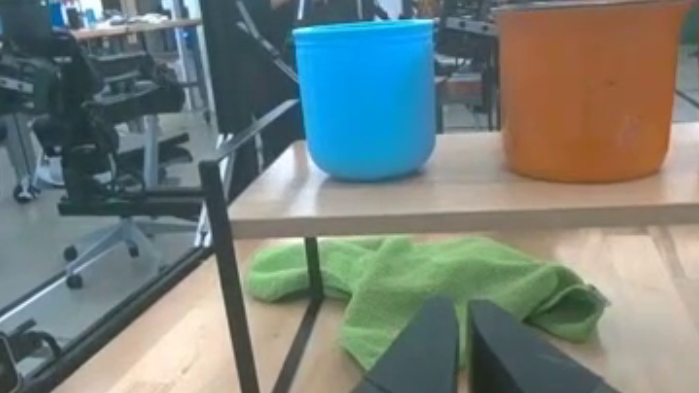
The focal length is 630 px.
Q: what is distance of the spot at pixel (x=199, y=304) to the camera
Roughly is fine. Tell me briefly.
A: About 593 mm from the camera.
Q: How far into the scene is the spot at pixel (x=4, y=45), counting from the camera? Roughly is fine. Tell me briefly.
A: The spot at pixel (x=4, y=45) sits about 758 mm away.
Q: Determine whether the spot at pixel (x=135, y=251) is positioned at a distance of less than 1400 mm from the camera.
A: No.
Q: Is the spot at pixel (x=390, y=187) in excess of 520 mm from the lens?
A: No.
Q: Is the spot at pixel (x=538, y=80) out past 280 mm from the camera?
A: Yes.
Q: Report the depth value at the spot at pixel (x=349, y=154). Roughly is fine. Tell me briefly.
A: Somewhere near 374 mm.
